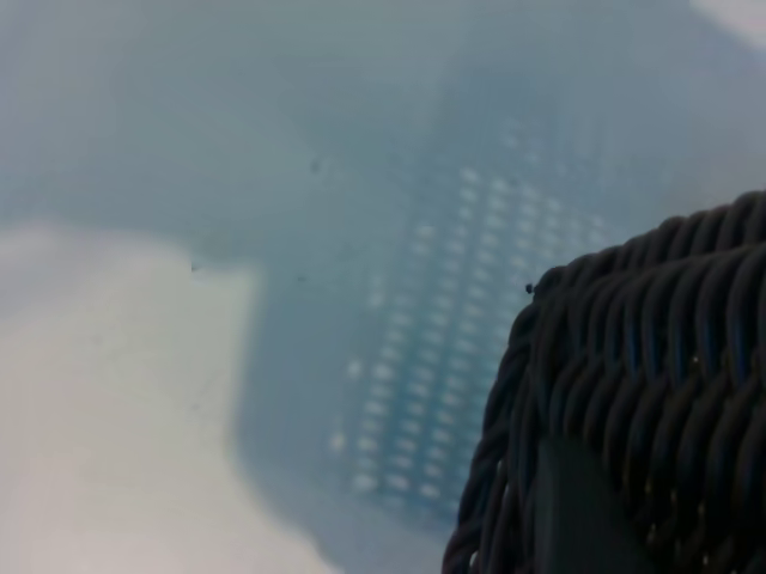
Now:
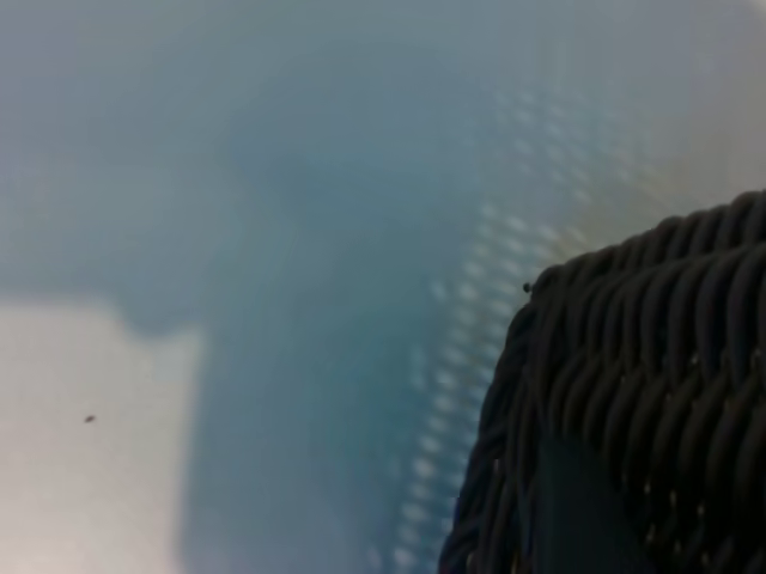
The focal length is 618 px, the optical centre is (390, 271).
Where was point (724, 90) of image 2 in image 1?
out of view
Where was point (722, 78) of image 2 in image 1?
out of view
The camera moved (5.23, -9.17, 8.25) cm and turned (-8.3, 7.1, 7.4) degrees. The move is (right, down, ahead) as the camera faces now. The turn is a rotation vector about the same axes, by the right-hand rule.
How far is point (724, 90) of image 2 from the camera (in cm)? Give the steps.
In image 1: out of view, so can't triangulate
Depth ≈ 25.1 cm
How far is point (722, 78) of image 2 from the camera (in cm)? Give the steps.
In image 1: out of view, so can't triangulate
Depth ≈ 25.2 cm
